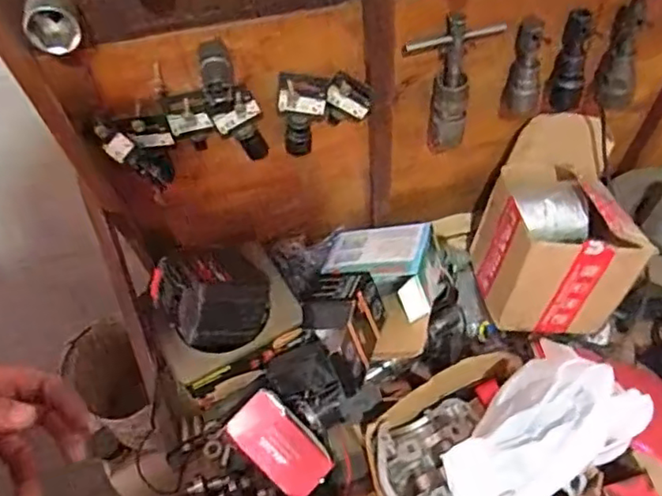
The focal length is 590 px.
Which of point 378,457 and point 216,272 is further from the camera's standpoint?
point 216,272

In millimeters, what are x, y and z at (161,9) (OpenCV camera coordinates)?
(-148, -209, 557)

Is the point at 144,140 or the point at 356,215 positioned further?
the point at 356,215

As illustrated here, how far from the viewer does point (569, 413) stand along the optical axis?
0.531 metres

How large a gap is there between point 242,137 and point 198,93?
72 millimetres

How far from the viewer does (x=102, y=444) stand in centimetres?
111.7

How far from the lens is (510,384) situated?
0.609 m

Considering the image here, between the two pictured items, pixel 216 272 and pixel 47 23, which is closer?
pixel 47 23

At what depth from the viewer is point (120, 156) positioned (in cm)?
64.9

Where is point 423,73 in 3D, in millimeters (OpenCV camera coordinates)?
(103, -190, 665)

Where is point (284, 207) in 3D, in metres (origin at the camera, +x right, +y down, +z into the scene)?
(-0.061, -0.053, 0.814)

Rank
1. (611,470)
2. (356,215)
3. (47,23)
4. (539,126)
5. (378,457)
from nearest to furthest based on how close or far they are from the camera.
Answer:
(47,23) < (378,457) < (611,470) < (539,126) < (356,215)

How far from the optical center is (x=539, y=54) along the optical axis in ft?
2.090

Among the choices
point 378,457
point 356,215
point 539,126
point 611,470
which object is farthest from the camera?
point 356,215

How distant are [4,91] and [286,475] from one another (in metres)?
0.607

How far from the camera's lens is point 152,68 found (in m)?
0.596

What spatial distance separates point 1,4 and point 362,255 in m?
0.464

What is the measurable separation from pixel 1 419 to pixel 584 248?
1.960ft

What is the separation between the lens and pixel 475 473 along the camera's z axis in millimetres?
560

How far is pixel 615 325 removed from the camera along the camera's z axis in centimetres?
82.3

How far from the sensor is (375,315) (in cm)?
75.4

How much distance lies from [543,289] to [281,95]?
387 millimetres

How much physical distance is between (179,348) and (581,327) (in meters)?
0.521
